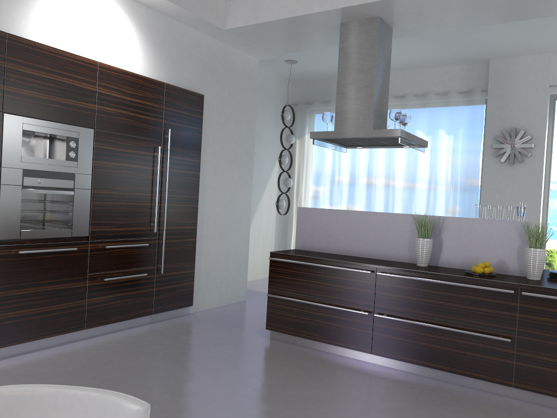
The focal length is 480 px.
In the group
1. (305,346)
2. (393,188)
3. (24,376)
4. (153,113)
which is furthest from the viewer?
(393,188)

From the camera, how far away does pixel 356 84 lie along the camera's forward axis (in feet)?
15.8

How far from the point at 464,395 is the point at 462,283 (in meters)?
0.82

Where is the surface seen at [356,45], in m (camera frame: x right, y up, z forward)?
(0.78, 1.63, 4.82)

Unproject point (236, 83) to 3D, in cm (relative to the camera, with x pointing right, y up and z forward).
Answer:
(-53, 156, 602)

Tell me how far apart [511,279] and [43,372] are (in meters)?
3.58

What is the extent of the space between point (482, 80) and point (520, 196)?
5.78 ft

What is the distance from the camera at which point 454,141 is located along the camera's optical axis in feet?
23.1

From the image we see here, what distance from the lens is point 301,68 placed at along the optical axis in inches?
307

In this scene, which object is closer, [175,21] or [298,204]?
[175,21]

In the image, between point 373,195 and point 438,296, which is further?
point 373,195

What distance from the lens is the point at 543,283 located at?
3.60 meters

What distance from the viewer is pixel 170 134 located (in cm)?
506

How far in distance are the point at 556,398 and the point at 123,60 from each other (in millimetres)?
4560

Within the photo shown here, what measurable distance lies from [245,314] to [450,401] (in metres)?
2.76

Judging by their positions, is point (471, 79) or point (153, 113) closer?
point (153, 113)

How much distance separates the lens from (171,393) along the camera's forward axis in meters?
3.29

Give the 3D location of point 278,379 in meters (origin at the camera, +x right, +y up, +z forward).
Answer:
(0.00, -1.30, 3.68)

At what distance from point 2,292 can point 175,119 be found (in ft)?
7.75

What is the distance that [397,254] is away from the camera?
4490mm

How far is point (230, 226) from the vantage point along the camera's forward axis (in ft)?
20.0

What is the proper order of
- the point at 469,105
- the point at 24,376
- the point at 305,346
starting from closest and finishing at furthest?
the point at 24,376 → the point at 305,346 → the point at 469,105

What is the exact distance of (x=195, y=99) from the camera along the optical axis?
534 centimetres
